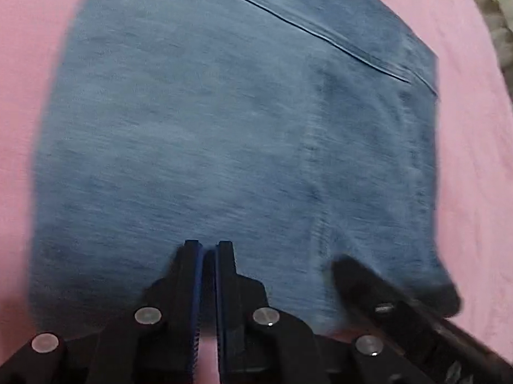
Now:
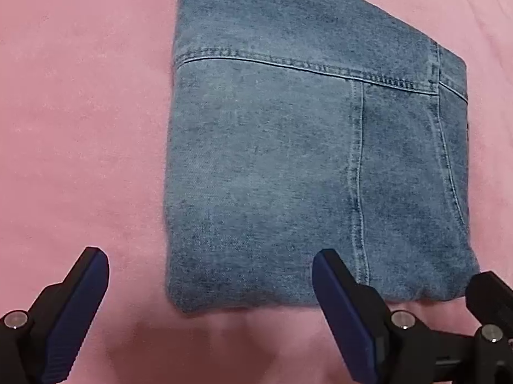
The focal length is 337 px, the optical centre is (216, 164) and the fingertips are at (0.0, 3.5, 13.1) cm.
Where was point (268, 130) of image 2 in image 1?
[206, 63]
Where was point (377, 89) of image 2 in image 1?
[344, 57]
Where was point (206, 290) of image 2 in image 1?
[82, 305]
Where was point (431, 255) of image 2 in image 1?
[398, 273]
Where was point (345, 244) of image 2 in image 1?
[303, 246]
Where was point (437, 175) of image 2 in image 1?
[406, 175]
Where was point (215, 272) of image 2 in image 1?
[99, 273]
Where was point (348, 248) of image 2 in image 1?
[306, 252]
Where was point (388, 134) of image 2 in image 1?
[354, 113]
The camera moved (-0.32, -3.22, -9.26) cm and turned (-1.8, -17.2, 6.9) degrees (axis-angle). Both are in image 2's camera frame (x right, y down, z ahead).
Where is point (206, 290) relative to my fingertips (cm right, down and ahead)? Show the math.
Match in image 1: (82, 305)
Lens distortion: too large to triangulate
Depth ≈ 24.6 cm
Right of the camera ≈ -0.7 cm
Down from the camera ≈ 9.7 cm
From the fingertips = (right, down, depth) − fingertips = (-0.7, 9.7, 24.6) − (0.0, 3.5, 13.1) = (-0.7, 6.2, 11.5) cm
Would the fingertips close on that exact spot? no
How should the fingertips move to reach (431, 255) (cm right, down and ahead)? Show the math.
Match in image 1: (398, 273)
Lens distortion: too large to triangulate
Depth ≈ 25.3 cm
Right of the camera ≈ 19.6 cm
Down from the camera ≈ 8.4 cm
From the fingertips = (right, down, depth) − fingertips = (19.6, 8.4, 25.3) − (0.0, 3.5, 13.1) = (19.6, 4.9, 12.2) cm
Would the fingertips close on that exact spot? no
